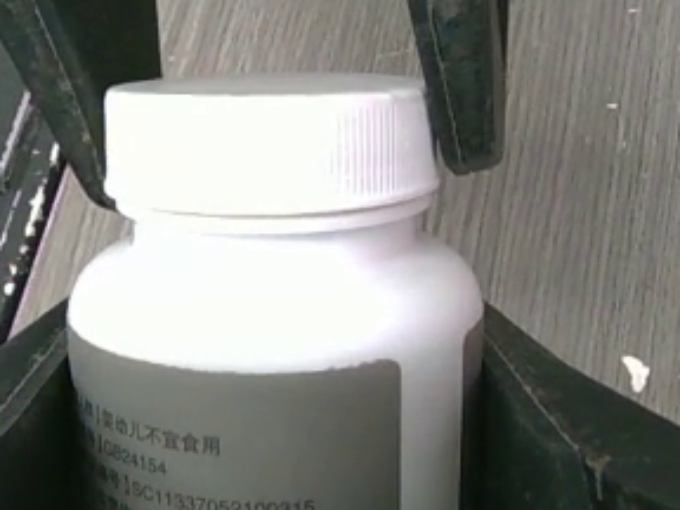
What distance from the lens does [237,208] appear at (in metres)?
0.093

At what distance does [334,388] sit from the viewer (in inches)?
3.63

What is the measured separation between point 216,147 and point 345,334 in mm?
23

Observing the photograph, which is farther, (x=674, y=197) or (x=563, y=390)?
(x=674, y=197)

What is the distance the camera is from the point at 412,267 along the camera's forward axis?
10.1cm

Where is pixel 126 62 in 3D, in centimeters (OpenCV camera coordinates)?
(-2.8, -2.5, 11.8)

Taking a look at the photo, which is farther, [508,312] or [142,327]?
[508,312]

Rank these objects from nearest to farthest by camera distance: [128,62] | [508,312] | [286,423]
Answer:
[286,423] < [128,62] < [508,312]

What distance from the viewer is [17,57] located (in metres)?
0.106

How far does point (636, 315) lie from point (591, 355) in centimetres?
1.8

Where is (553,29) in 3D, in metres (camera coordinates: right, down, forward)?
(0.069, -0.074, 0.302)

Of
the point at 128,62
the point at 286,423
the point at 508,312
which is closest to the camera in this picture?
the point at 286,423

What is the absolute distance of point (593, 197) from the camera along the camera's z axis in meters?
0.285

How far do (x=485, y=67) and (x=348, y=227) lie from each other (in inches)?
0.92

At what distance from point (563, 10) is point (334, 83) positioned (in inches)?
8.71

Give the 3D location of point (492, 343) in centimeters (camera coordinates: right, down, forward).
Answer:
(1.9, 1.1, 11.9)

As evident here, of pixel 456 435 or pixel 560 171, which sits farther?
pixel 560 171

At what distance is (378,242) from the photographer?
3.89 inches

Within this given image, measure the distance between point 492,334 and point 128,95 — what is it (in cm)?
5.6

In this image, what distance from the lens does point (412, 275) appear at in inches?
3.94

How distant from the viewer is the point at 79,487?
112mm

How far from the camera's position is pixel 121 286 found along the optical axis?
9.9 cm
